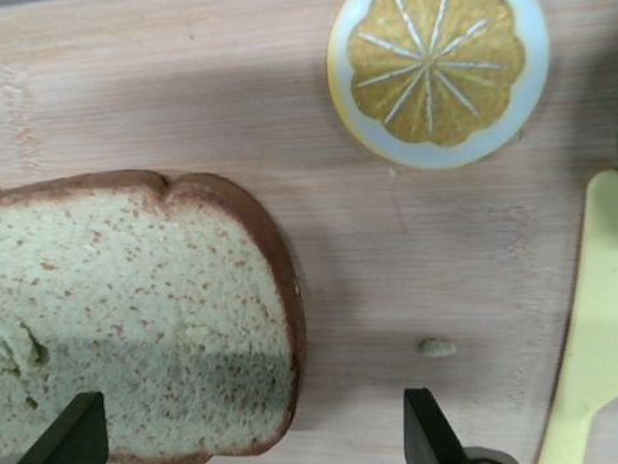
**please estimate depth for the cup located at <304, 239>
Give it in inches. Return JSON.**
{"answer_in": null}

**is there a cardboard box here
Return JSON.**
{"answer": false}

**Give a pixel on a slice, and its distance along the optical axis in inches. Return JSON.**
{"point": [105, 304], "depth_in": 6.7}

